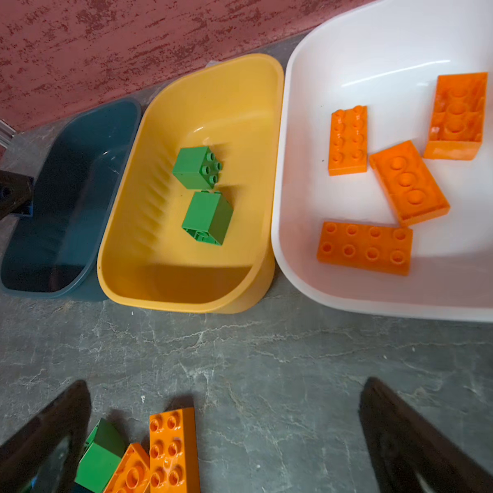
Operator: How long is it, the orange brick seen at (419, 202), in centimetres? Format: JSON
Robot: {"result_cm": 6.4}
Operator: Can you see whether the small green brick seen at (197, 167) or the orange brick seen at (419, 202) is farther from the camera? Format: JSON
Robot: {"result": "small green brick"}
